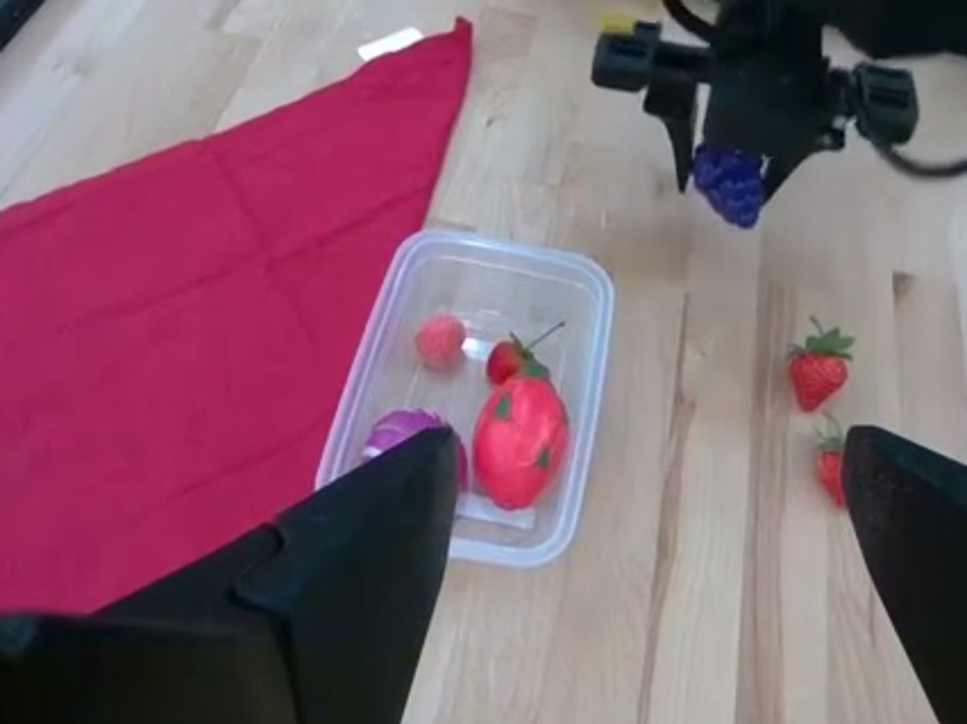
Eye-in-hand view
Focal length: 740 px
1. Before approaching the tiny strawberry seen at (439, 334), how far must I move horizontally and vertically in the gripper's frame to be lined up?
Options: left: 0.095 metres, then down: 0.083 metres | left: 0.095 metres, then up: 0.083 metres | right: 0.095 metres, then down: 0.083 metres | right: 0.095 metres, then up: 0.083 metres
left: 0.095 metres, then down: 0.083 metres
